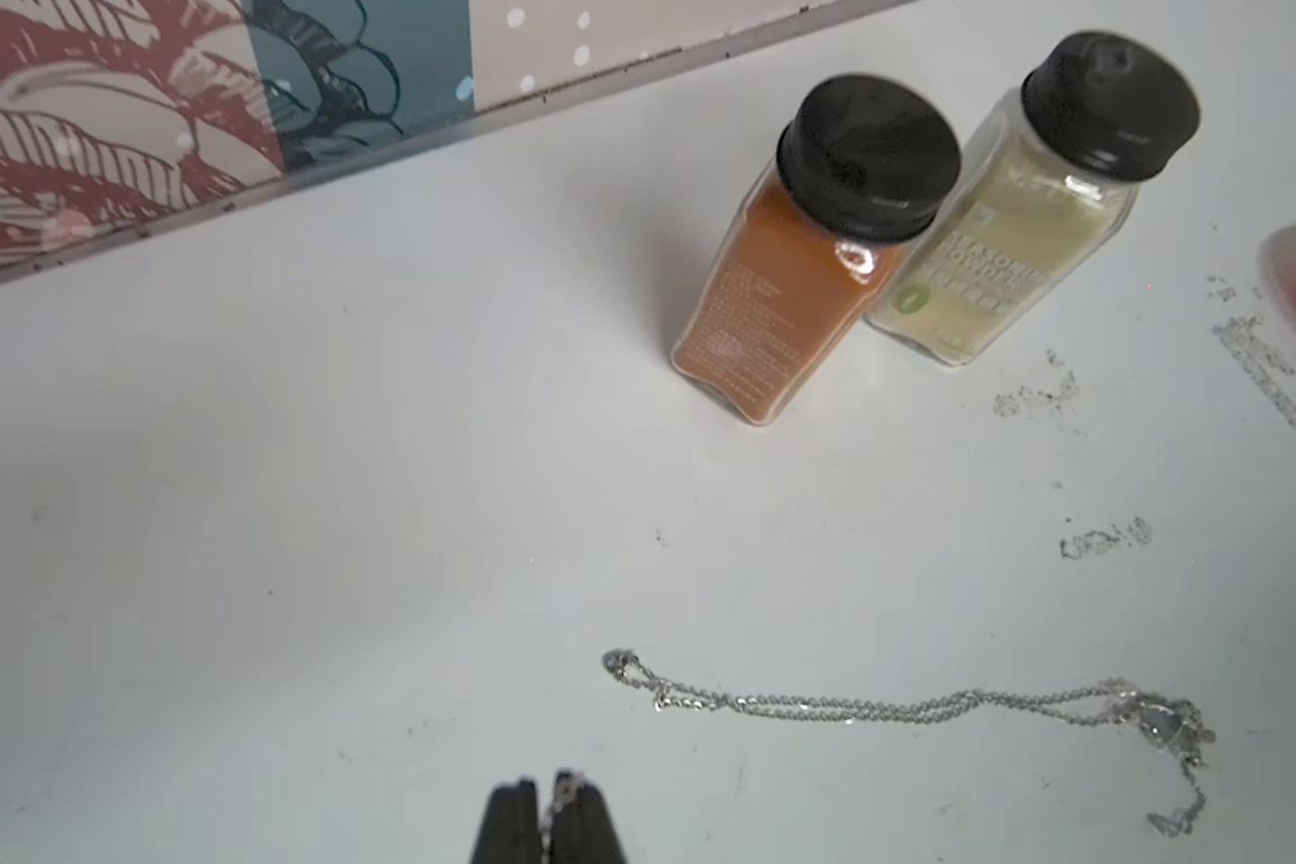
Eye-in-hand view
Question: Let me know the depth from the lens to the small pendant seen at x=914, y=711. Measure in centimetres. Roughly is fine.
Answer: about 24 centimetres

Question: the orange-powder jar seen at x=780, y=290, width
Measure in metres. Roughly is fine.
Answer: about 0.04 metres

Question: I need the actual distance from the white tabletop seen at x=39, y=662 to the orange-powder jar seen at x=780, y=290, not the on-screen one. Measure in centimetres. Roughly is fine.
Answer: about 23 centimetres

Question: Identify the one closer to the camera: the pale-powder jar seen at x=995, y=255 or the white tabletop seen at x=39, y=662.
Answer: the white tabletop

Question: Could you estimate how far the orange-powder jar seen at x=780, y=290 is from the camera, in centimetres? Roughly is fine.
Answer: about 22 centimetres

